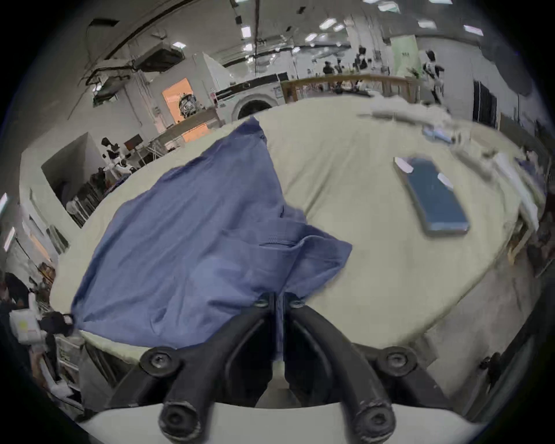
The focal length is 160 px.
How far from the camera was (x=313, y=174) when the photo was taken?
24.3 centimetres

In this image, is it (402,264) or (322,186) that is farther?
(322,186)

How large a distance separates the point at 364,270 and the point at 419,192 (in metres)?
0.140

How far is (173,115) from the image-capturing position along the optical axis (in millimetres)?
4590

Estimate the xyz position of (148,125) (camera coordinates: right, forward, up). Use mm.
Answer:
(-4588, 3979, 3464)

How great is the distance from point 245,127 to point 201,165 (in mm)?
159

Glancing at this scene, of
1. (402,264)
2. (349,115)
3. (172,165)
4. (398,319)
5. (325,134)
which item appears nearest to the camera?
(398,319)

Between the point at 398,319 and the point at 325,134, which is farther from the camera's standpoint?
the point at 325,134

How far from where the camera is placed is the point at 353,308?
0.119 metres

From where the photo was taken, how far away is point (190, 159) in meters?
0.518

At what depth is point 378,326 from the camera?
0.101 m

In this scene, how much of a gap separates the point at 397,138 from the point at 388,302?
341mm

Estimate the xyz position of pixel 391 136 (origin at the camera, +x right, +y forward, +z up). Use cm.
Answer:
(25.6, 27.7, 19.1)

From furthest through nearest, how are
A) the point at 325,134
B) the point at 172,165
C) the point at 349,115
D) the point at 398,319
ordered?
the point at 172,165
the point at 349,115
the point at 325,134
the point at 398,319

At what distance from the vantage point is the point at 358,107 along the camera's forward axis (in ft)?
1.685

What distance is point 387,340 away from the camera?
0.089m

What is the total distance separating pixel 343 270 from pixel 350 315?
41mm

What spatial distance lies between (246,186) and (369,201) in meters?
0.187

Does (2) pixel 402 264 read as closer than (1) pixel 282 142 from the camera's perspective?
Yes

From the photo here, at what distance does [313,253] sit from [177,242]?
0.205m

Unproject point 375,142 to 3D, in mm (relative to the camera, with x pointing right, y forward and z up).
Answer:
(200, 272, 163)

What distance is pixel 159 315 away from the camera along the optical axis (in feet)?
0.453

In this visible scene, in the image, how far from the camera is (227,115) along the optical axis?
1286 mm
